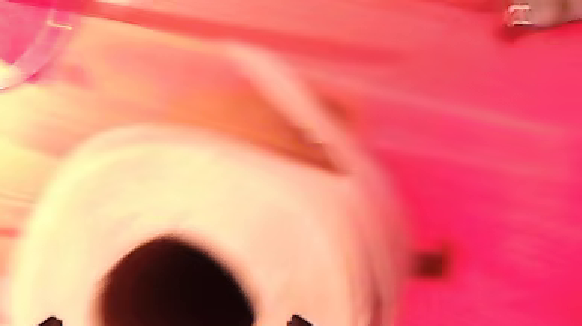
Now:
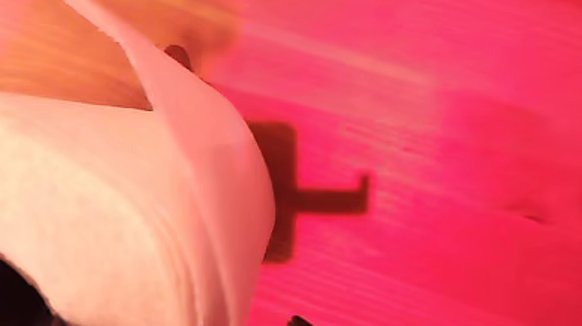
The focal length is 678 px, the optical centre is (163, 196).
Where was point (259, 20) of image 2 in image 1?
[394, 85]
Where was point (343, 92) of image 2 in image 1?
[478, 144]
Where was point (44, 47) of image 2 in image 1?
[205, 119]
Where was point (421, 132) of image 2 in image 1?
[557, 178]
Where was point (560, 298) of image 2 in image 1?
out of view
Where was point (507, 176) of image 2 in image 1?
out of view
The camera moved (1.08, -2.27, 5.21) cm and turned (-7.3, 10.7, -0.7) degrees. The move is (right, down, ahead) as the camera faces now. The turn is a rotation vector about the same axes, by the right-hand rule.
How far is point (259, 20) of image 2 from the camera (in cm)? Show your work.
In image 1: (394, 85)
Lens distortion: small
With the camera's turn undone = (394, 85) rotated by (7.3, -10.7, 0.7) degrees = (266, 3)
Shift in y = 3 − 20 = -17 px
Pixels from centre = 3 − 196 = -193 px
Depth = (focal length × move down − pixels from centre × move ahead) ÷ shift = (678 × (-2.27) − (-193) × 5.21) ÷ (-17) = (-1539.06 − (-1005.53)) ÷ (-17) = -533.53 ÷ (-17) = 31.4 cm
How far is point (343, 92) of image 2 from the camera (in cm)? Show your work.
In image 1: (478, 144)
Lens distortion: small
With the camera's turn undone = (478, 144) rotated by (7.3, -10.7, 0.7) degrees = (340, 65)
Shift in y = 65 − 92 = -27 px
Pixels from centre = 65 − 196 = -131 px
Depth = (focal length × move down − pixels from centre × move ahead) ÷ shift = (678 × (-2.27) − (-131) × 5.21) ÷ (-27) = (-1539.06 − (-682.51)) ÷ (-27) = -856.55 ÷ (-27) = 31.7 cm
